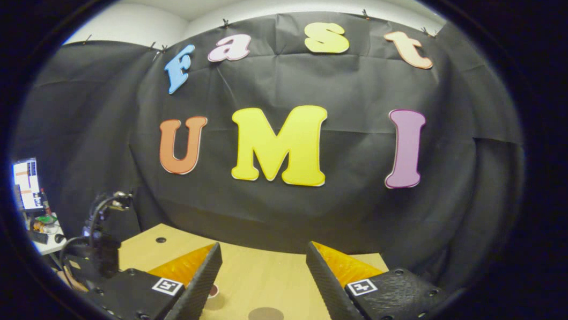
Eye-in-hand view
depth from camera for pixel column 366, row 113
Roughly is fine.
56 centimetres
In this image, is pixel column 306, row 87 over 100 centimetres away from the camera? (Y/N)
N
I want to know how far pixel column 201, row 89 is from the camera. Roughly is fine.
72 centimetres
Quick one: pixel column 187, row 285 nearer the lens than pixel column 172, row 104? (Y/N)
Y
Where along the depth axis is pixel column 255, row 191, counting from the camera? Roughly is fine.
63 centimetres
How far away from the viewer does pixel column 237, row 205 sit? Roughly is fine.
64 centimetres
